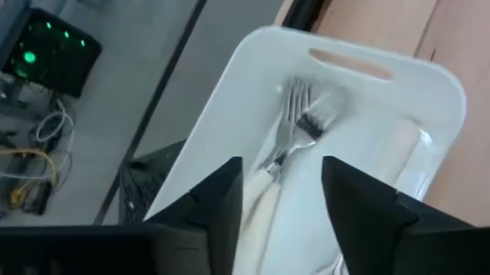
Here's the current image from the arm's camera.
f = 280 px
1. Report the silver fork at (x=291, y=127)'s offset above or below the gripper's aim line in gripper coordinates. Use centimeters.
Down by 3.2 centimetres.
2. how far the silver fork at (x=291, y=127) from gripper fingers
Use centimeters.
13.3 centimetres.
